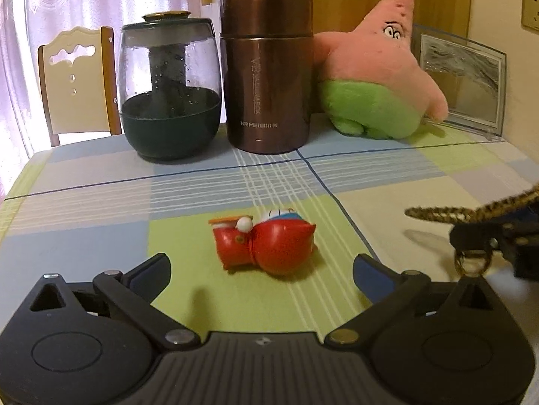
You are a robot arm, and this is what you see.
After turning the picture upside down, would the red toy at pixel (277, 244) end up nearer the top edge than the brown thermos jar?
yes
Which of the red toy or the brown thermos jar would a compact lightbox more easily hold for photographing?
the red toy
Would a positive result for the width of the brown thermos jar minus the width of the red toy indicate a calculation mistake?
no
Picture a shutter sliding down over the image from the top. Which gets covered first: the brown thermos jar or the red toy?
the brown thermos jar
